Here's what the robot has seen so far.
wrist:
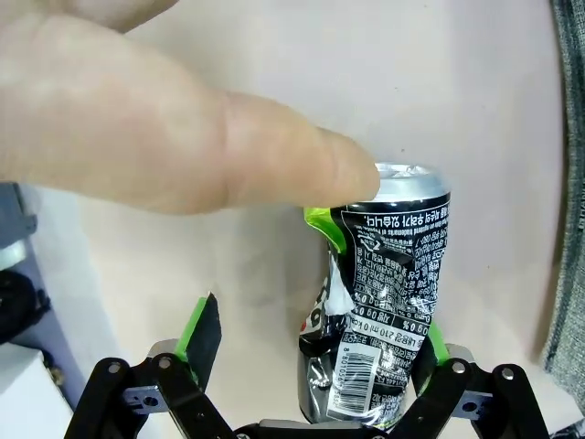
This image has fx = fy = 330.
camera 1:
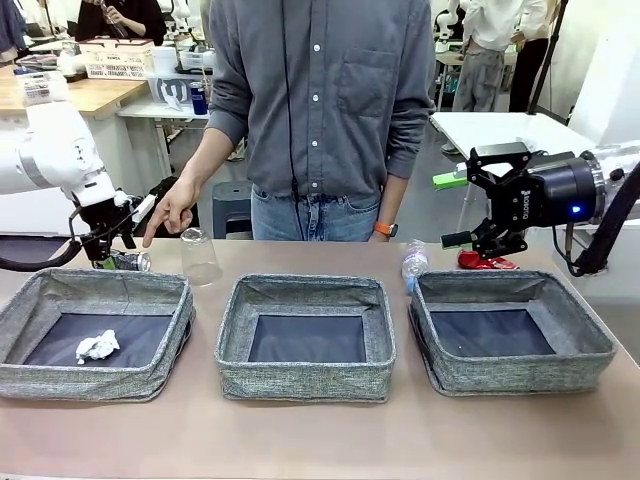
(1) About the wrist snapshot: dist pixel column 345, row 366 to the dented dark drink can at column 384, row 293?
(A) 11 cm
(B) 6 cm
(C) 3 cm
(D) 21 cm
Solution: (C)
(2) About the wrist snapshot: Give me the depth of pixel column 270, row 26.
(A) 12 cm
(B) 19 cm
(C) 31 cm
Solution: (A)
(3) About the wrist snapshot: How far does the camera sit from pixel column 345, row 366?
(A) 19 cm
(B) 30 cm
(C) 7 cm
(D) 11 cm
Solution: (D)
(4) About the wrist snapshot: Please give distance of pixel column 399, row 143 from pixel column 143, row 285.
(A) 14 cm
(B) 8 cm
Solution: (A)
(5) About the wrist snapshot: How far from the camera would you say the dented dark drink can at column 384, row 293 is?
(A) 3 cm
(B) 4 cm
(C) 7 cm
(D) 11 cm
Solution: (D)
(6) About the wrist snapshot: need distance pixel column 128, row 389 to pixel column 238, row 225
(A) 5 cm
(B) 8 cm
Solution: (B)
